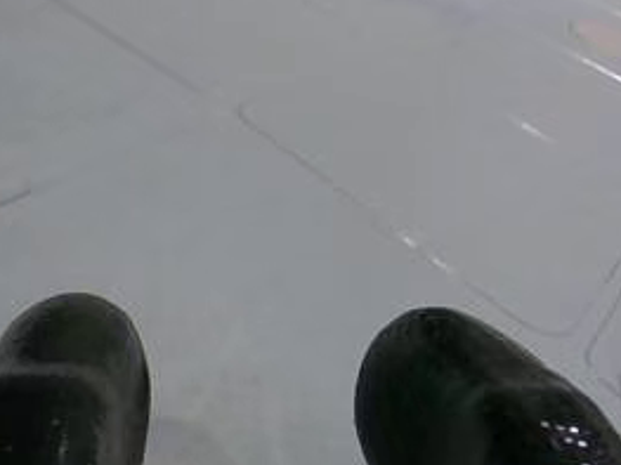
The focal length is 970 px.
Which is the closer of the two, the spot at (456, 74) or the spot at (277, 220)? The spot at (277, 220)
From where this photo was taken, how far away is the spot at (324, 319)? About 0.198 meters
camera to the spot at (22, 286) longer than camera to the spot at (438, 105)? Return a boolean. False
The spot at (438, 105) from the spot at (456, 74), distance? About 0.040 meters
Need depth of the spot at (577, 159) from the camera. About 0.328 meters
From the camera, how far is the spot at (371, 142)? About 0.285 meters
